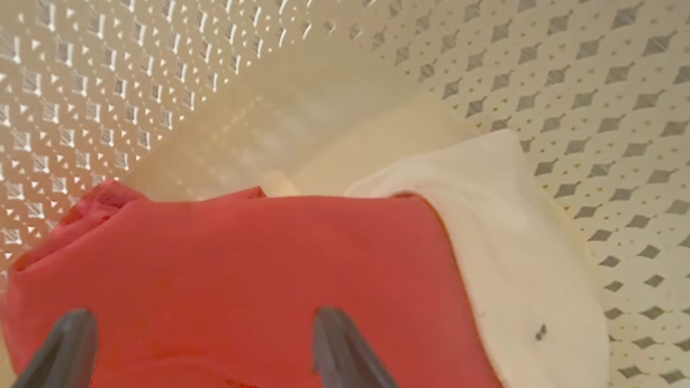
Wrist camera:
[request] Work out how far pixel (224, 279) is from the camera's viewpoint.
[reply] 16.8cm
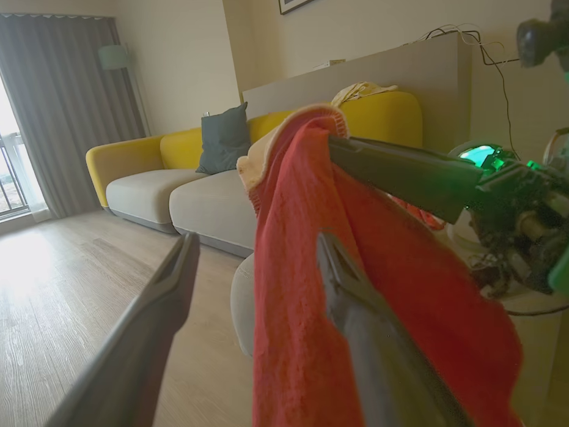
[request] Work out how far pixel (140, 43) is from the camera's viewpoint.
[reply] 295.1cm
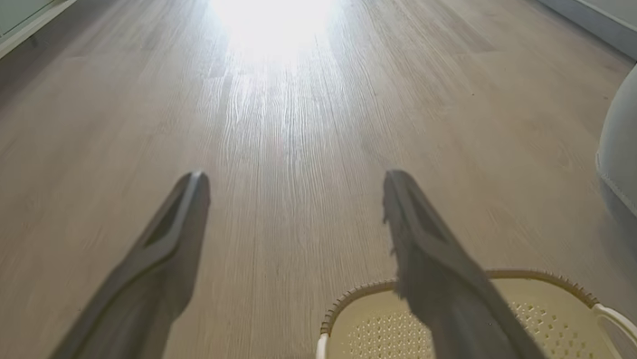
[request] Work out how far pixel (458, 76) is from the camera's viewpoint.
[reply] 119.6cm
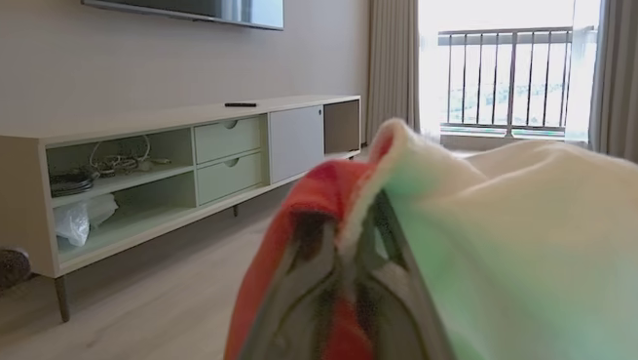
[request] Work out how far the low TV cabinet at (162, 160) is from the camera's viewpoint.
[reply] 168.0cm
